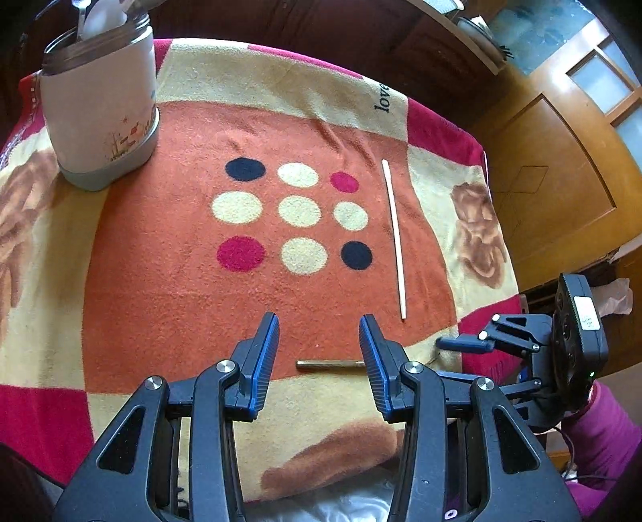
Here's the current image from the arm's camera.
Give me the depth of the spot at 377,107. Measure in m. 0.287 meters
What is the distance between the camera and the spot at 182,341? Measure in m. 0.137 meters
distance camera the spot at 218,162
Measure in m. 0.194 meters
